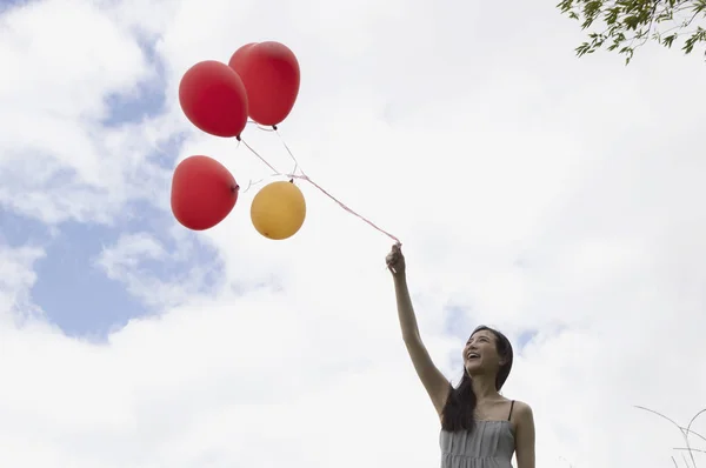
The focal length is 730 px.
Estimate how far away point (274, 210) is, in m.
3.053
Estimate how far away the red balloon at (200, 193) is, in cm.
300.4
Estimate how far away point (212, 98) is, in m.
3.020
